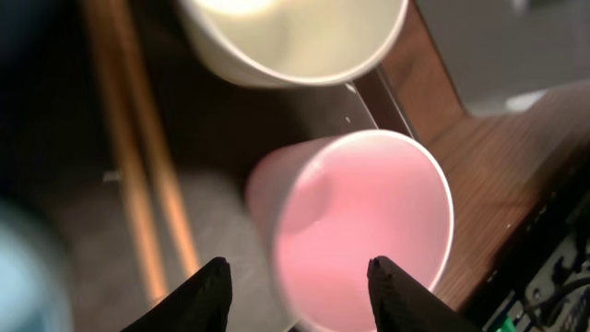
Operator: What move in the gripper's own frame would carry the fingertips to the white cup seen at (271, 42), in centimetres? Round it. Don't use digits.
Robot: one centimetre left, six centimetres up and eleven centimetres forward
